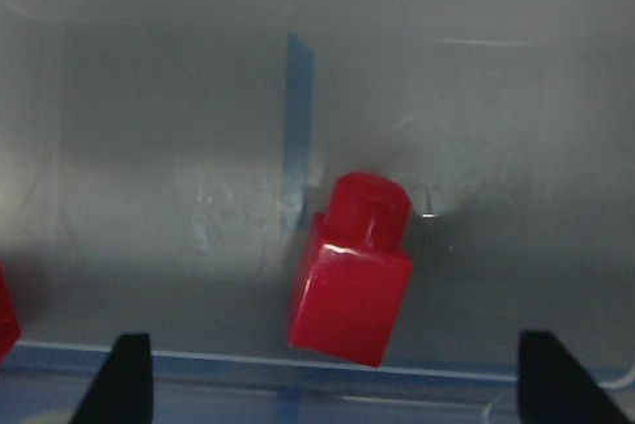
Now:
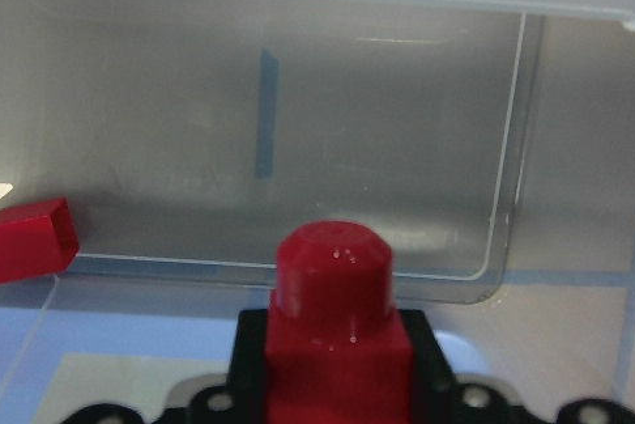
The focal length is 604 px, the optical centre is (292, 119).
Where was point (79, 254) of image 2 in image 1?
[20, 343]
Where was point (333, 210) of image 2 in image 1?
hidden
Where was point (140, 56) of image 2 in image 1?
[104, 48]
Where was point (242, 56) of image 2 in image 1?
[258, 45]
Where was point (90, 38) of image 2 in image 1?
[29, 21]
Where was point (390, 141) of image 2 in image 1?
[488, 173]
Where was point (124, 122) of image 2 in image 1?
[83, 147]
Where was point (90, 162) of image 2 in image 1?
[34, 208]
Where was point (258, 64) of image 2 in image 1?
[282, 57]
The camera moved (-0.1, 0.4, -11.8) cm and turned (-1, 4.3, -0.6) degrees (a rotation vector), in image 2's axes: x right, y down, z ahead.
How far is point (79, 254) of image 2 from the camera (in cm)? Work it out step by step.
Same point in image 1: (20, 343)
Lens distortion: small
Without the rotation = (20, 343) rotated by (1, -4.3, 0.6) degrees = (-37, 336)
Parallax in x = -37 − 79 = -116 px
Pixels from centre = -37 − 292 = -329 px
Depth = (focal length × move right − pixels from centre × move ahead) ÷ parallax = (604 × (-0.1) − (-329) × (-11.8)) ÷ (-116) = (-60.4 − 3882.2) ÷ (-116) = -3942.6 ÷ (-116) = 34.0 cm
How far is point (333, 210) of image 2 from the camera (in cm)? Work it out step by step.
Same point in image 1: hidden, so can't triangulate
Estimated depth ≈ 35.0 cm
